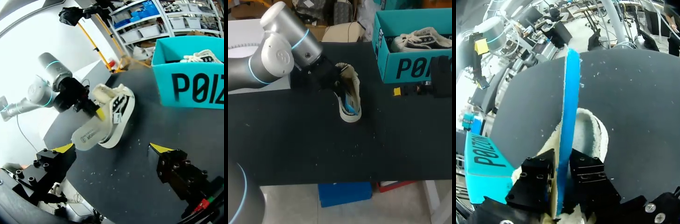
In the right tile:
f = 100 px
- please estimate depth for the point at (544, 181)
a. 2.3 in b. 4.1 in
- a. 2.3 in
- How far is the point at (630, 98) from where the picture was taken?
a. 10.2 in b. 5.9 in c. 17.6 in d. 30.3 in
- b. 5.9 in
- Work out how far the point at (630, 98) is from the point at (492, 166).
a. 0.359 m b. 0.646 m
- a. 0.359 m
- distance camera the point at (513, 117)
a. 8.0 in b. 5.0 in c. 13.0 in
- c. 13.0 in
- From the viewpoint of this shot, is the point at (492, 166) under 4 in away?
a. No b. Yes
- a. No
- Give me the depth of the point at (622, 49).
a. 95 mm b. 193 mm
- b. 193 mm
